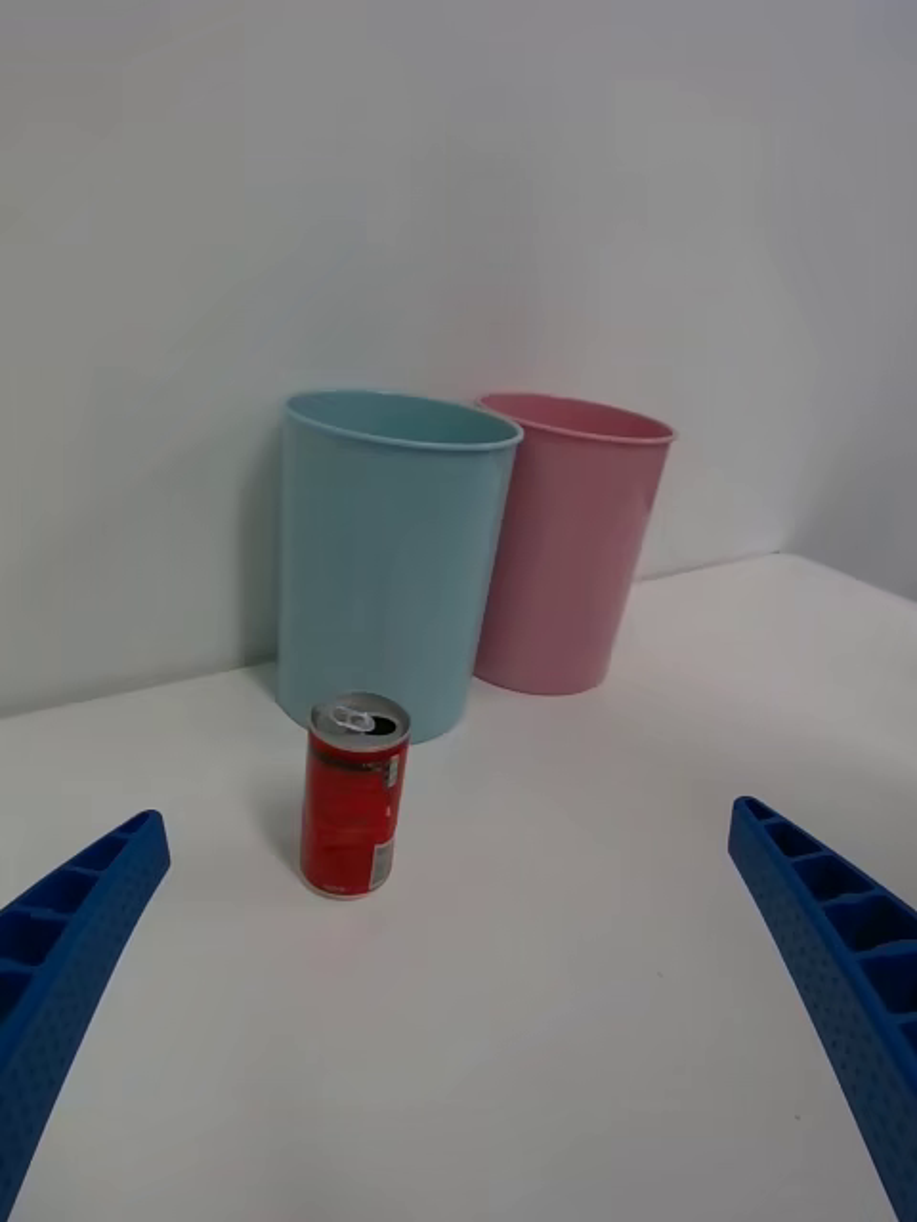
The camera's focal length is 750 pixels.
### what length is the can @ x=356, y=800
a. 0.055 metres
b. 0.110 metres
b

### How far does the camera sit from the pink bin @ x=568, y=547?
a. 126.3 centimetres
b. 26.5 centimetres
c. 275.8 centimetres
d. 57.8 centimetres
d

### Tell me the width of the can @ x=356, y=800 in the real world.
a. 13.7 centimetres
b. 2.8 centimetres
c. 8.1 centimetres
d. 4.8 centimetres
d

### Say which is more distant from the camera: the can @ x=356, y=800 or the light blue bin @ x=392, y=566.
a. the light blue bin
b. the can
a

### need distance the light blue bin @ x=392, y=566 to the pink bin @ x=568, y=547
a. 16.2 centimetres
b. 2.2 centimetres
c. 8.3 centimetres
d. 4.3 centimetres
a

